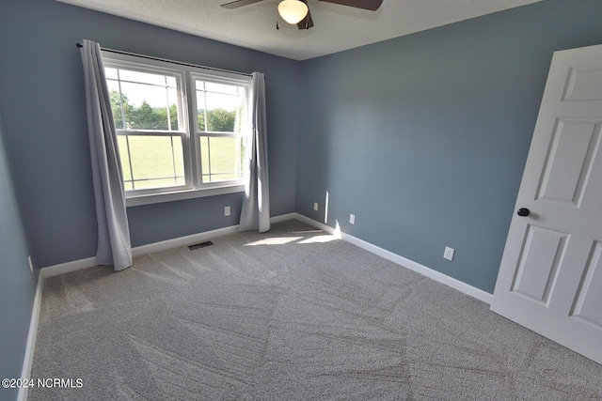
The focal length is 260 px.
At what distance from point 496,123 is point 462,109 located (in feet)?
1.00

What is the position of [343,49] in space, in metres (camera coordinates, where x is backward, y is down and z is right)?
(-3.17, -1.83, 0.52)

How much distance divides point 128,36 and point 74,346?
2644mm

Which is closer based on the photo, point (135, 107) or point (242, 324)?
point (242, 324)

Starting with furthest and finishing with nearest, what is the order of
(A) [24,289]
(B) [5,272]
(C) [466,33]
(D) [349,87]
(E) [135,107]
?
(D) [349,87] → (E) [135,107] → (C) [466,33] → (A) [24,289] → (B) [5,272]

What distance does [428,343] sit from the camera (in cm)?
188

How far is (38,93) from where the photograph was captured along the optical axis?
218 centimetres

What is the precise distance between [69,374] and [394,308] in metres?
2.28

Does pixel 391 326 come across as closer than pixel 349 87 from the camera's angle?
Yes

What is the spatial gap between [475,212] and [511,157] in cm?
53

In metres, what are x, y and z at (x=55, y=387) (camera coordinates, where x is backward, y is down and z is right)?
(-1.46, 1.05, -1.37)

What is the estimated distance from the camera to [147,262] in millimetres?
2812

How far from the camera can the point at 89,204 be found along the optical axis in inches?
101

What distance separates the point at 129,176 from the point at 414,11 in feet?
10.1

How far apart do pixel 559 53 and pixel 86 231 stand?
414 cm

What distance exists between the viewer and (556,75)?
1.76 metres

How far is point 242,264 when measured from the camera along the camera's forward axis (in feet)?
9.39

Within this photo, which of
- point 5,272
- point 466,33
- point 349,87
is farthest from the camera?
point 349,87

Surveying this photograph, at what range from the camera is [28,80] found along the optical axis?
6.98 feet

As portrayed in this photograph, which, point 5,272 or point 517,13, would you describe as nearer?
point 5,272

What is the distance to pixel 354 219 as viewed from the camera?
3.44m

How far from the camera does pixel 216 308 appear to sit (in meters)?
2.16

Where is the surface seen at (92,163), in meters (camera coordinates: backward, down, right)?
(-2.40, -0.34, -1.91)
